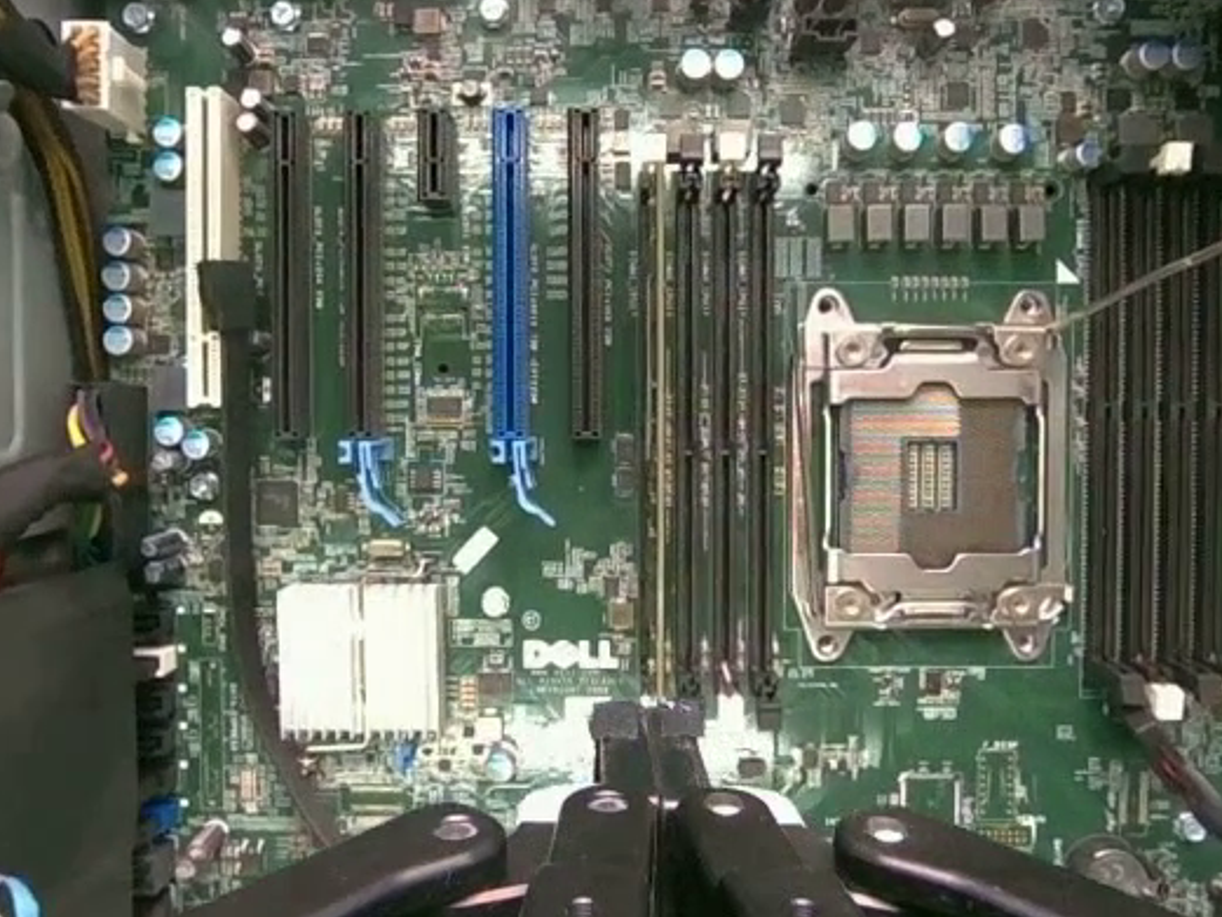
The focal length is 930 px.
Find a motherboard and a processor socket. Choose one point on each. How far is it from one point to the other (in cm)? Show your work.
Motherboard: pixel (676, 385), depth ≈ 25.6 cm
Processor socket: pixel (927, 428), depth ≈ 25.3 cm
Offset in the image plane ≈ 7.0 cm
Depth offset = 25.6 − 25.3 = 0.3 cm
Distance = √(offset in the image plane² + depth offset²) = √(7.0² + 0.3²) = 7.0 cm
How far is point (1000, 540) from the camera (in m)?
0.254
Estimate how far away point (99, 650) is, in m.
0.222
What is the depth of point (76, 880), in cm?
21.1
